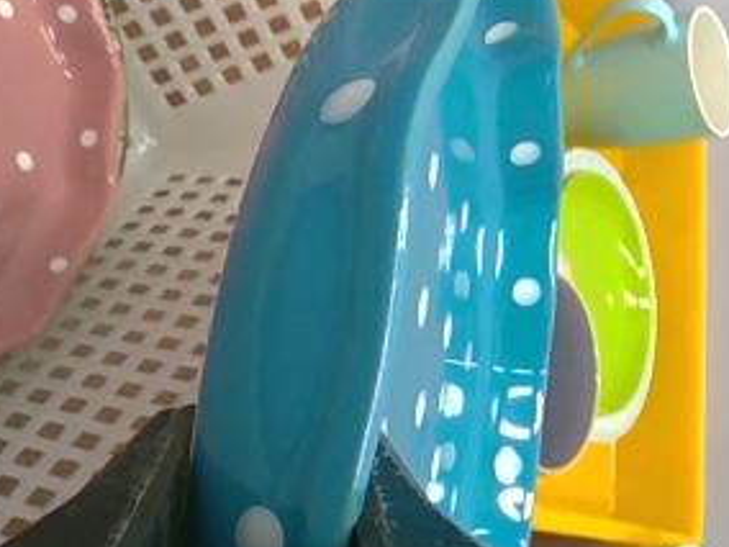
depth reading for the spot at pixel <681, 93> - 61.9 centimetres.
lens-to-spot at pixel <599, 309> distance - 64.7 centimetres.
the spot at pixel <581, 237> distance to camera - 63.7 centimetres.
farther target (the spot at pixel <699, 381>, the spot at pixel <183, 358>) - The spot at pixel <699, 381>.
